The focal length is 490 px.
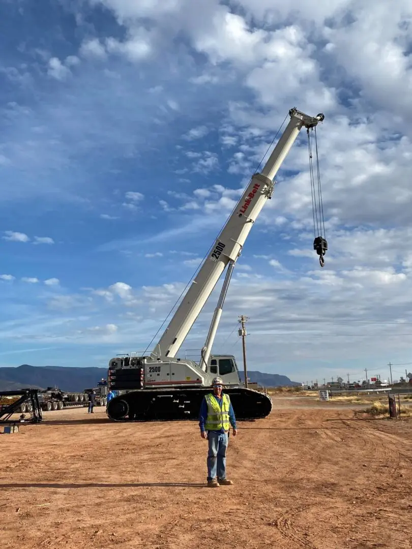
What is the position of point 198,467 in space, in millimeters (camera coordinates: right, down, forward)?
(-155, 4062, 10188)

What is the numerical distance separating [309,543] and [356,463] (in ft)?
18.9

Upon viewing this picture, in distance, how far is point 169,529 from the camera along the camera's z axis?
574 centimetres

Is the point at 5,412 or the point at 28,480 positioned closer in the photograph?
the point at 28,480

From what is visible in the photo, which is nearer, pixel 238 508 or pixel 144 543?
pixel 144 543

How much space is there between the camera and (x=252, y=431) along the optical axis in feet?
55.5

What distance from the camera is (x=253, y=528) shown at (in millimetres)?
5758

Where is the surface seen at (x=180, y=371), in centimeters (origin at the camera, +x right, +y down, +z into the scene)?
(-111, 420, 2095)

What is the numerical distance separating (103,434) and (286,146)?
14.1 meters

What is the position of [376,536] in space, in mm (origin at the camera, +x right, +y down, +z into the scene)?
(1901, 2923, 5422)

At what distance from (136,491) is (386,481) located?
4315 millimetres

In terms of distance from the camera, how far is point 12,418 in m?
30.0

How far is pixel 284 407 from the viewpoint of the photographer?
33.4 meters

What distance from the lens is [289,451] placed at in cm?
1252

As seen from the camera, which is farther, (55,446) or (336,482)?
(55,446)

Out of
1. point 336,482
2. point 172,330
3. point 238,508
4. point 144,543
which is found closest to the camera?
point 144,543

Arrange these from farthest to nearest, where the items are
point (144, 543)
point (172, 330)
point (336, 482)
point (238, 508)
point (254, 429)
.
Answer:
1. point (172, 330)
2. point (254, 429)
3. point (336, 482)
4. point (238, 508)
5. point (144, 543)

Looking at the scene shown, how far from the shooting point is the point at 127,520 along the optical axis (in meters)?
6.19

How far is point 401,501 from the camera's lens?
700 centimetres

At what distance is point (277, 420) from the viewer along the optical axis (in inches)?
840

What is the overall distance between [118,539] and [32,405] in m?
20.0

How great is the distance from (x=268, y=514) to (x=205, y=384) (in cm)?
1518

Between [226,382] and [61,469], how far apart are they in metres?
12.4
